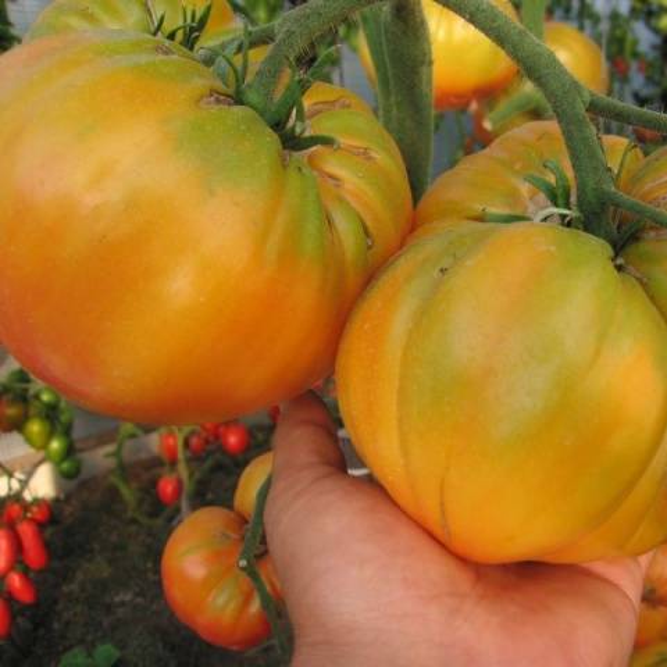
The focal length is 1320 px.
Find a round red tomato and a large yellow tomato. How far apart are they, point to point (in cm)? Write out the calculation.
Round red tomato: pixel (214, 580), depth ≈ 64.9 cm
Large yellow tomato: pixel (525, 381), depth ≈ 35.6 cm
Difference in the image plane ≈ 17.3 cm
Depth difference = 64.9 − 35.6 = 29.3 cm
Distance = √(difference in the image plane² + depth difference²) = √(17.3² + 29.3²) = 34.0 cm
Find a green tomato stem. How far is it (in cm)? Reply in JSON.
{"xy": [254, 571], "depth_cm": 58.5}
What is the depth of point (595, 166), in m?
0.395
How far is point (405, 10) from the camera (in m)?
0.449
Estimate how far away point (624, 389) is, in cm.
36.3
